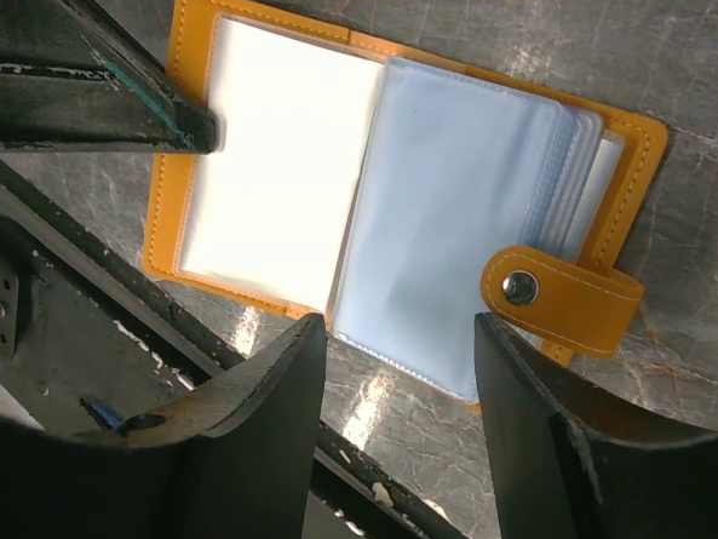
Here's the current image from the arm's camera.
1. Please report the distance between the lens and pixel 160,422.
0.077 metres.
2. distance from camera to pixel 696,113?
0.124 metres.
3. Could you figure out which of pixel 599,376 and pixel 217,274 is farther away?
Pixel 217,274.
4. Is pixel 615,42 nearer to the camera than pixel 418,273, or the other way round?
Pixel 615,42.
5. How far does the camera sit from pixel 273,55?
0.173 metres.
